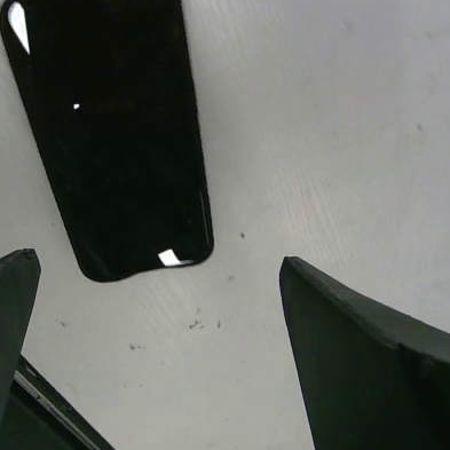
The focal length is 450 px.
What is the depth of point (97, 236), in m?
0.24
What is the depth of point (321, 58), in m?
0.21
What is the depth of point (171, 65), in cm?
19.8
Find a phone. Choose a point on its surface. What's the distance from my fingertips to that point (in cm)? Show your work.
Where the fingertips would meet: at (156, 262), depth ≈ 14.9 cm
Phone: at (96, 44), depth ≈ 19.0 cm
Ahead = object depth - fingertip depth = 19.0 - 14.9 = 4.1 cm
Right of the fingertips ≈ -2.7 cm
Down from the fingertips ≈ -8.7 cm
Distance = √(ahead² + right² + down²) = √(4.1² + (-2.7)² + (-8.7)²) = 10.0 cm
